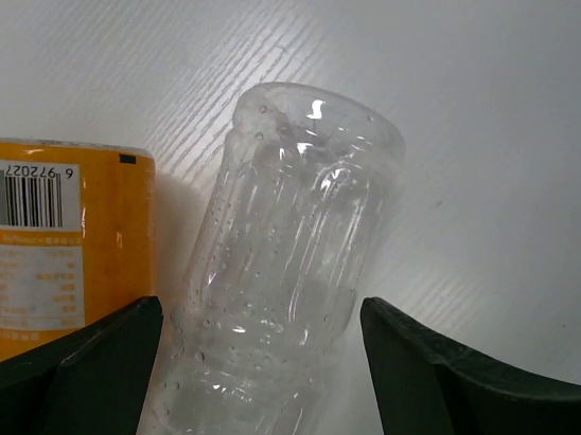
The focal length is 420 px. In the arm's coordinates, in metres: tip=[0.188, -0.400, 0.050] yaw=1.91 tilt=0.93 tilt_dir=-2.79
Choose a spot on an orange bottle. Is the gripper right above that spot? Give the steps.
Orange bottle: at (54, 255)
Where the gripper would land: (262, 300)
Error right in the image ≈ -0.059 m
Error up in the image ≈ 0.017 m
Image right, in the arm's axes = (cos(yaw), sin(yaw)) = (cos(1.91), sin(1.91)) = (-0.333, 0.943)
Image up, in the arm's axes = (-sin(yaw), cos(yaw)) = (-0.943, -0.333)
Move = error right × image right + error up × image up = -0.059 × (-0.333, 0.943) + 0.017 × (-0.943, -0.333) = (0.004, -0.061) m
Target = tip + move = (0.188, -0.400) + (0.004, -0.061) = (0.192, -0.461) m
Length of the move = √(0.004² + (-0.061)²) = 0.061 m
Lined up (within 0.02 m)? 0.061 ≥ 0.02, so no
